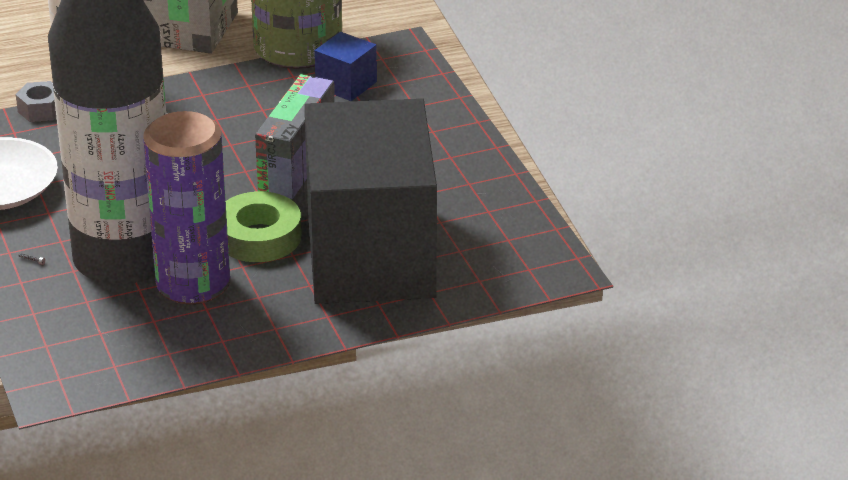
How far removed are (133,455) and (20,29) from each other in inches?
26.98

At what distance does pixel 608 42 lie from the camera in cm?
315.0

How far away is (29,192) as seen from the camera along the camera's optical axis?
170.9cm

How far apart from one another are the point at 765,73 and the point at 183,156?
168.9 cm

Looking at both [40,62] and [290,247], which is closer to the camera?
[290,247]

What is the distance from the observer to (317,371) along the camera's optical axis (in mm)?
2573

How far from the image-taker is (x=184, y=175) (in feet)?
5.036

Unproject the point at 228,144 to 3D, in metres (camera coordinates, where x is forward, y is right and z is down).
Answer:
(1.769, -0.153, -0.075)

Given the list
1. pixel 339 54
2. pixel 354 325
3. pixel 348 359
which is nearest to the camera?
pixel 354 325

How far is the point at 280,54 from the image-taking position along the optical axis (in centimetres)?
184.8

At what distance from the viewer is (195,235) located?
1566mm

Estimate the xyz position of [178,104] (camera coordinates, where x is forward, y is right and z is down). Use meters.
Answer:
(1.815, -0.197, -0.109)

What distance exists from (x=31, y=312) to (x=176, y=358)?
0.118m

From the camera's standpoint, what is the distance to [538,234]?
1674 millimetres

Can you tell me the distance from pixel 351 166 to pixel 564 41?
63.55 inches

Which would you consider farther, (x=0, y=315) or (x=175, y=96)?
(x=175, y=96)

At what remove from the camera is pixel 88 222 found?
62.89 inches
